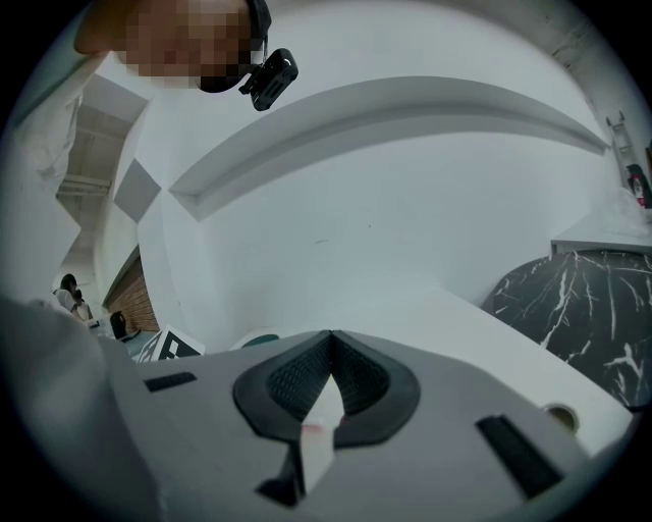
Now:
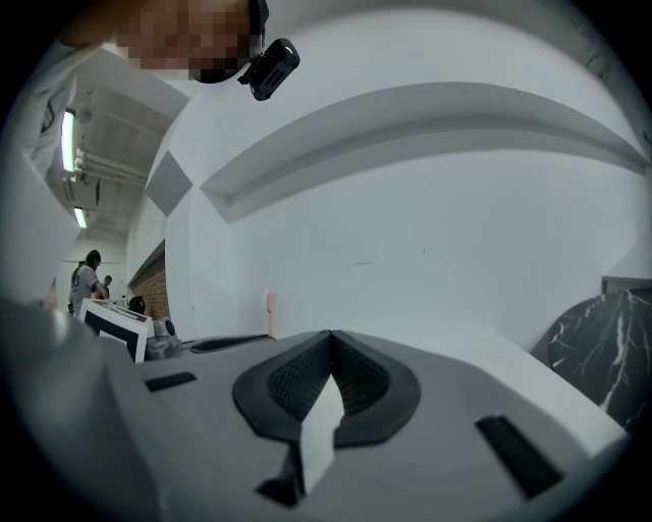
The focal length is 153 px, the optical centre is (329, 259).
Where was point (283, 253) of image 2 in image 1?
[253, 243]
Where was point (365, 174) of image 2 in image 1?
[318, 169]
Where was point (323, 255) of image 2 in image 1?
[287, 241]
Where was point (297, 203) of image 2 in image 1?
[261, 197]
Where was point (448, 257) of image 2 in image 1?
[391, 233]
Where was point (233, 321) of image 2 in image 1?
[215, 312]
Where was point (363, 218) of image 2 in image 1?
[318, 207]
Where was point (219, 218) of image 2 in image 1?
[189, 218]
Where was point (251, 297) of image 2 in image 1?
[228, 287]
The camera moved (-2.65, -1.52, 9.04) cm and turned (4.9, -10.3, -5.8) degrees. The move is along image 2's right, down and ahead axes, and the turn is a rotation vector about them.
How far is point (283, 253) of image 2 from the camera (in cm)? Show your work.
Match in image 1: (253, 243)
Lens distortion: small
With the camera's turn undone = (253, 243) rotated by (-4.9, 10.3, 5.8) degrees = (286, 251)
Disparity in x = 286 − 283 = 3 px, too small to triangulate
Estimated depth ≈ 52.6 cm
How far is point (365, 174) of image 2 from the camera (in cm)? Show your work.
Match in image 1: (318, 169)
Lens distortion: too large to triangulate
Estimated depth ≈ 43.4 cm
